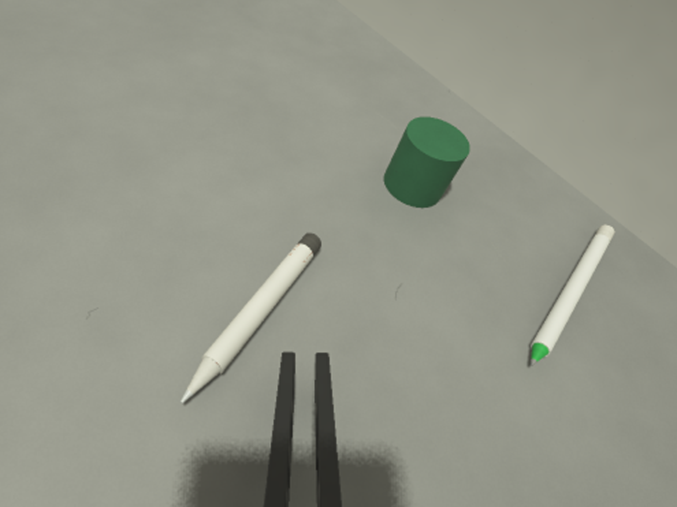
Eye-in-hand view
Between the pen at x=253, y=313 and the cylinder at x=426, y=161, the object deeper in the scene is the cylinder.
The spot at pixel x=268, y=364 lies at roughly 18 centimetres from the camera.
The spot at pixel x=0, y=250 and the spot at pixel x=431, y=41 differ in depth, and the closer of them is the spot at pixel x=0, y=250.
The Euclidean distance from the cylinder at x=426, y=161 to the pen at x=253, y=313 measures 11 centimetres.
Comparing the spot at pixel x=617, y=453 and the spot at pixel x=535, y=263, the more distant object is the spot at pixel x=535, y=263.
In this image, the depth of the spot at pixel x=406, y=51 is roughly 186 centimetres.
